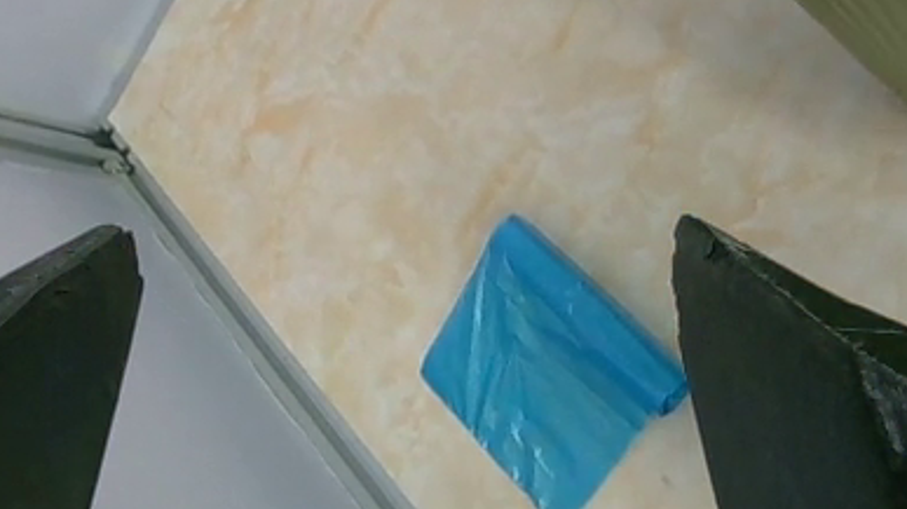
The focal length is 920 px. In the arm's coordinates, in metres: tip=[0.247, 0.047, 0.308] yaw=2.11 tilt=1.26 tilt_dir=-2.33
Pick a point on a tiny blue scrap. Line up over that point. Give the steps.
Tiny blue scrap: at (547, 369)
Spot straight below the gripper: (876, 338)
Error right in the picture ≈ -0.144 m
Error up in the picture ≈ -0.009 m
Picture right, in the arm's axes = (cos(yaw), sin(yaw)) = (cos(2.11), sin(2.11)) = (-0.513, 0.858)
Picture up, in the arm's axes = (-sin(yaw), cos(yaw)) = (-0.858, -0.513)
Move = error right × picture right + error up × picture up = -0.144 × (-0.513, 0.858) + (-0.009) × (-0.858, -0.513) = (0.082, -0.119) m
Target = tip + move = (0.247, 0.047) + (0.082, -0.119) = (0.329, -0.072) m
Length of the move = √(0.082² + (-0.119)²) = 0.145 m
Lined up before moving (within 0.02 m)? 0.145 ≥ 0.02, so no
